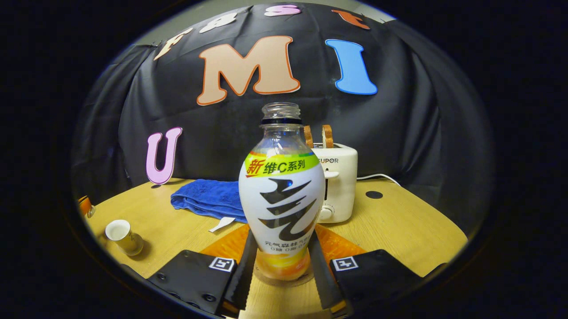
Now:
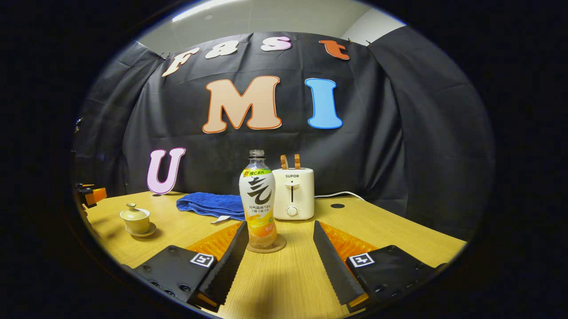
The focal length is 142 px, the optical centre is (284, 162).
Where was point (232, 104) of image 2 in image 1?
[232, 68]
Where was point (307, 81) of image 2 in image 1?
[328, 42]
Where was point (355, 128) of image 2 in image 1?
[393, 96]
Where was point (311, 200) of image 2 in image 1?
[351, 194]
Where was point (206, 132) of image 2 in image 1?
[202, 104]
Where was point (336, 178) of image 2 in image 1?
[371, 157]
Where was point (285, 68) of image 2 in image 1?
[298, 29]
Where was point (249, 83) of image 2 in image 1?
[253, 44]
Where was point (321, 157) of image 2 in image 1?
[354, 130]
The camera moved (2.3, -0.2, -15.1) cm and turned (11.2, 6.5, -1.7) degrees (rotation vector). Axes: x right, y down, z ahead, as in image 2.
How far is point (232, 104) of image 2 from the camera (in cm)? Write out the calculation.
Match in image 1: (232, 68)
Lens distortion: too large to triangulate
Depth ≈ 55.1 cm
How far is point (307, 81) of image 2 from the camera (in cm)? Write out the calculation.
Match in image 1: (328, 42)
Lens distortion: too large to triangulate
Depth ≈ 58.5 cm
